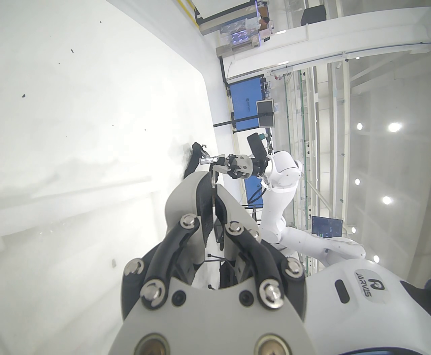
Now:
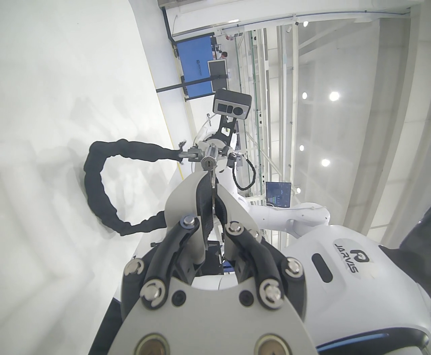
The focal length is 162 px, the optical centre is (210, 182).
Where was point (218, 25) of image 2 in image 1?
[268, 67]
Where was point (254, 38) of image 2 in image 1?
[303, 74]
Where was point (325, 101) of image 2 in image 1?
[384, 132]
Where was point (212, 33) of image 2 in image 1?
[262, 75]
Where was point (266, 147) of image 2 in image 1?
[315, 178]
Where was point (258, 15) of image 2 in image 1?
[306, 56]
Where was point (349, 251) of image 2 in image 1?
[367, 279]
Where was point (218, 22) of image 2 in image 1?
[268, 65]
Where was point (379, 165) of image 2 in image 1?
out of view
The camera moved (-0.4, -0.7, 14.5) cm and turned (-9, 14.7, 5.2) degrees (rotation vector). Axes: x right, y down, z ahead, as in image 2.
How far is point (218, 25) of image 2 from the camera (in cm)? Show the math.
In image 1: (268, 67)
Lens distortion: too large to triangulate
Depth: about 283.0 cm
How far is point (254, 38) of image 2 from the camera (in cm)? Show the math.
In image 1: (303, 74)
Lens distortion: too large to triangulate
Depth: about 384.1 cm
